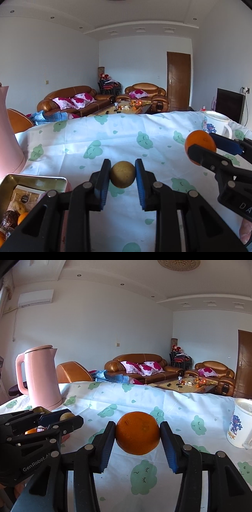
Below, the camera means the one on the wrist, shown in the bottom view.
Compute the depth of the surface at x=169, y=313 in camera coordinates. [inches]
Approximately 150.5 in.

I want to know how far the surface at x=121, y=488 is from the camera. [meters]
Approximately 0.126 m.

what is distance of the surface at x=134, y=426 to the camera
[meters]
Approximately 0.104 m.

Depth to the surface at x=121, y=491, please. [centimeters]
Approximately 12.1 cm.

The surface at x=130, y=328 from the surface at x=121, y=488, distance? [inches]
Approximately 133.5 in.

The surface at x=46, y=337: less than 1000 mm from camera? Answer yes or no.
No.

